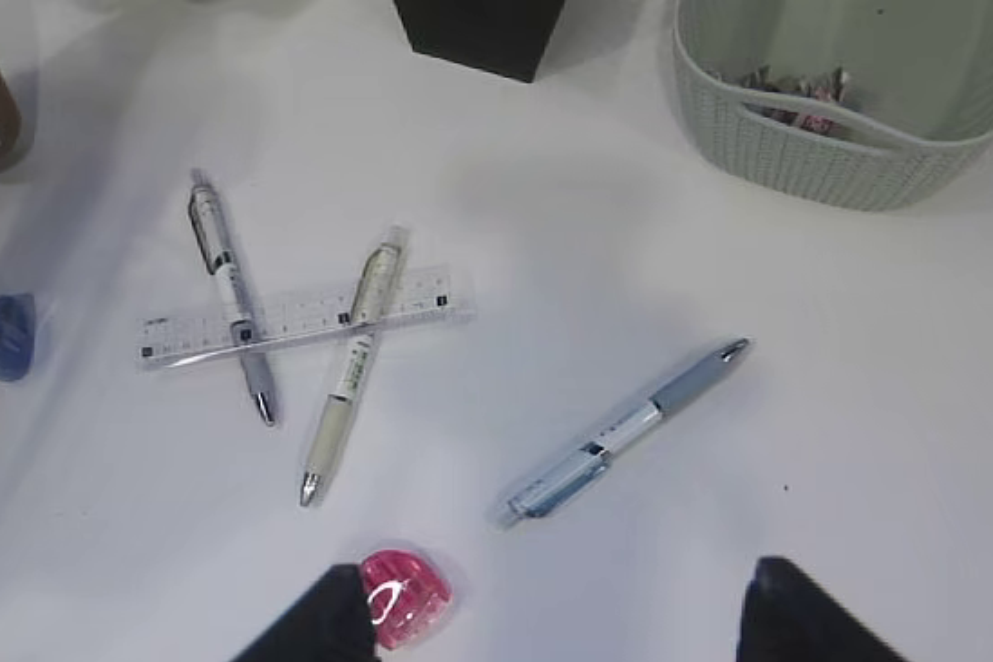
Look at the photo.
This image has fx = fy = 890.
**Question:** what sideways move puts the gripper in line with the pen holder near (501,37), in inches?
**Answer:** left 0.7 in

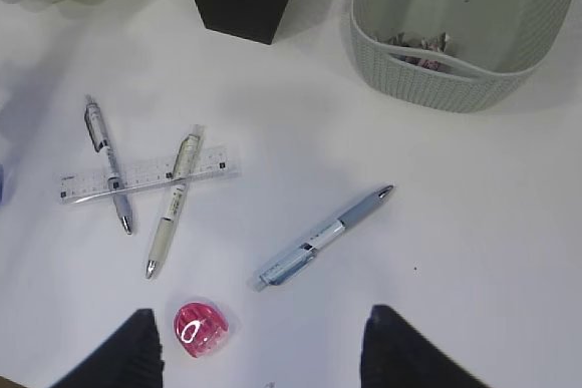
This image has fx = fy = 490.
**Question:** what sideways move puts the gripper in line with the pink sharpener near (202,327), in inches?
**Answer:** left 1.6 in

